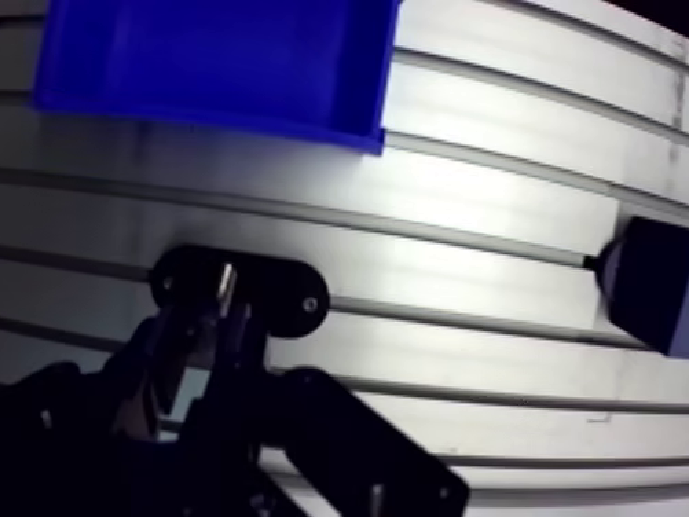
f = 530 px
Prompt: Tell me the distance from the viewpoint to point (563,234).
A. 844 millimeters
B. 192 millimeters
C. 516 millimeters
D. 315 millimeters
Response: D

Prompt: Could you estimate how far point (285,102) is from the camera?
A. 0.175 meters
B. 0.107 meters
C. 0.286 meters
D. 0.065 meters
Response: C

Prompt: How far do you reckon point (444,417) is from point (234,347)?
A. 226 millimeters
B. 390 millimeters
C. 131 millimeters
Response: A

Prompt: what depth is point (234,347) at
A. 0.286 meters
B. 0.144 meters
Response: B

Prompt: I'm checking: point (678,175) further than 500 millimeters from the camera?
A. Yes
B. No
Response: B

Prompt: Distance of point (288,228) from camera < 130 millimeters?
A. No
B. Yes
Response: A

